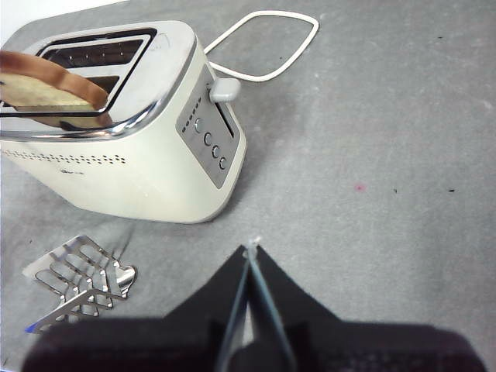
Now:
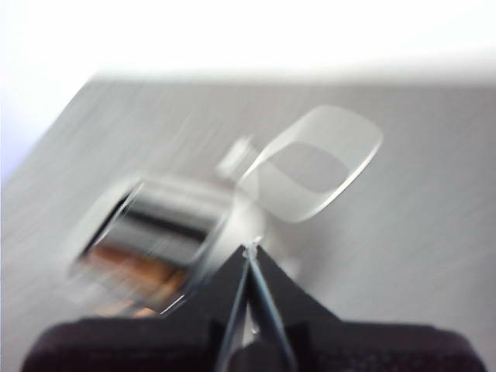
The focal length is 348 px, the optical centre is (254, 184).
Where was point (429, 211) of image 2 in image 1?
[384, 56]
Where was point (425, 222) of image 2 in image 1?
[381, 65]
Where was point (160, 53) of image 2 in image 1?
out of view
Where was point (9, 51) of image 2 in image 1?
out of view
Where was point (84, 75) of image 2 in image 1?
[13, 22]
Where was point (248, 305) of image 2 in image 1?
on the gripper
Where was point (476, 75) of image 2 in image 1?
out of view
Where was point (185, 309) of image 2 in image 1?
on the gripper
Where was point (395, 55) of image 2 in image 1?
out of view
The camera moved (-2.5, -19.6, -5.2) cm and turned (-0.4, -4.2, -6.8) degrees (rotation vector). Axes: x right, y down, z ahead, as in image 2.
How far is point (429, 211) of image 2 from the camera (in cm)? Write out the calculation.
In image 1: (384, 56)
Lens distortion: small
Corrected for the turn = (384, 56) rotated by (0.4, 4.2, 6.8) degrees = (429, 67)
Parallax in y = 67 - 211 = -144 px
Pixels from centre = 67 - 184 = -117 px
Depth = (focal length × move down - pixels from centre × move ahead) / parallax = (348 × (-19.6) - (-117) × (-5.2)) / (-144) = (-6820.8 - 608.4) / (-144) = -7429.2 / (-144) = 51.6 cm
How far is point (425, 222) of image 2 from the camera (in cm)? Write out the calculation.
In image 1: (381, 65)
Lens distortion: small
Corrected for the turn = (381, 65) rotated by (0.4, 4.2, 6.8) degrees = (425, 76)
Parallax in y = 76 - 222 = -146 px
Pixels from centre = 76 - 184 = -108 px
Depth = (focal length × move down - pixels from centre × move ahead) / parallax = (348 × (-19.6) - (-108) × (-5.2)) / (-146) = (-6820.8 - 561.6) / (-146) = -7382.4 / (-146) = 50.6 cm
